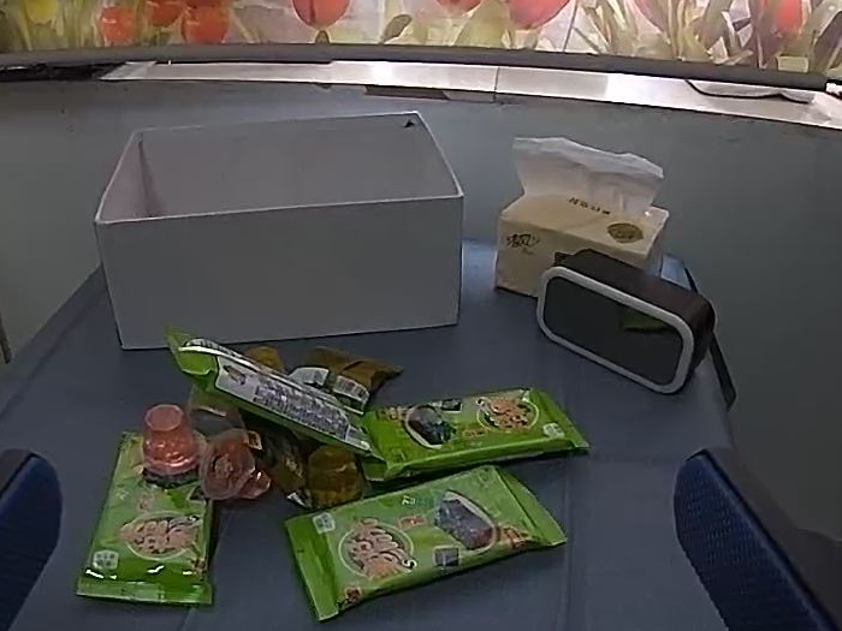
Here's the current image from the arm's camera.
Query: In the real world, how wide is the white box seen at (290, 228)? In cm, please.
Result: 28
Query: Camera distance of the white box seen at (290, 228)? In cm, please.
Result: 56
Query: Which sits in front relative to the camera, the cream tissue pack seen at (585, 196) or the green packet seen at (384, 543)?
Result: green packet
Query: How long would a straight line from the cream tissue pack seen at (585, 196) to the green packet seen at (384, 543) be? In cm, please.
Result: 35
